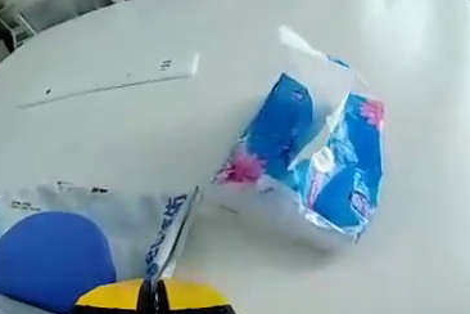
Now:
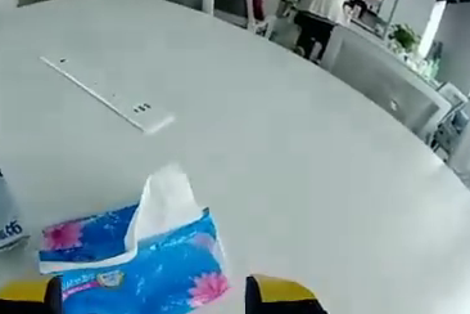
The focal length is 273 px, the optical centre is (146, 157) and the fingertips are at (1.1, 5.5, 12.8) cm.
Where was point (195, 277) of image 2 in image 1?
[360, 112]
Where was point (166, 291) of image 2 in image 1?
[360, 135]
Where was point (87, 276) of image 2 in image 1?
[308, 172]
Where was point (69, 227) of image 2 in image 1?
[237, 160]
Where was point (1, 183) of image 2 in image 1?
[113, 195]
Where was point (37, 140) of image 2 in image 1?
[101, 146]
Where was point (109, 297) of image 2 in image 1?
[340, 175]
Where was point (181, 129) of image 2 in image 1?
[211, 57]
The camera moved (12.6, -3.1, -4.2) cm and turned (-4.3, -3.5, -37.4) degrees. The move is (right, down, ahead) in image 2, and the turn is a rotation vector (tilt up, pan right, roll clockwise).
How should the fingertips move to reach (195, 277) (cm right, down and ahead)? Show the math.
Match in image 1: (360, 112)
Lens distortion: too large to triangulate
Depth ≈ 19.4 cm
Right of the camera ≈ 3.8 cm
Down from the camera ≈ 9.2 cm
Offset = (right, down, depth) - fingertips = (3.8, 9.2, 19.4) - (1.1, 5.5, 12.8) = (2.7, 3.7, 6.6) cm
Between the fingers? no
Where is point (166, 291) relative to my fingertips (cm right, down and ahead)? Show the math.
Match in image 1: (360, 135)
Lens distortion: too large to triangulate
Depth ≈ 18.5 cm
Right of the camera ≈ 1.5 cm
Down from the camera ≈ 9.9 cm
Offset = (right, down, depth) - fingertips = (1.5, 9.9, 18.5) - (1.1, 5.5, 12.8) = (0.4, 4.4, 5.7) cm
Between the fingers? no
